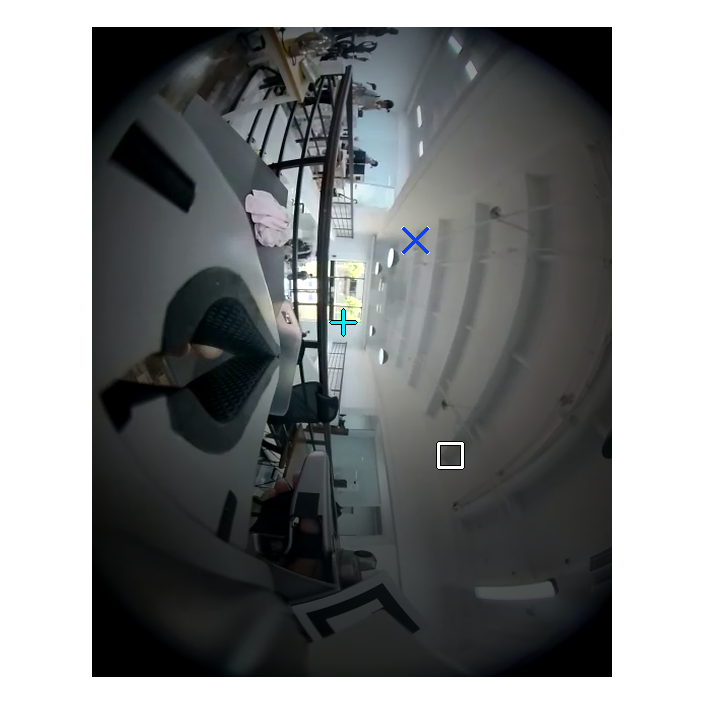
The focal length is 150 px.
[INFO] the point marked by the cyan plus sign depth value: 7.40 m
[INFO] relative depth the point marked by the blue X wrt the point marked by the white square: 1.55 m
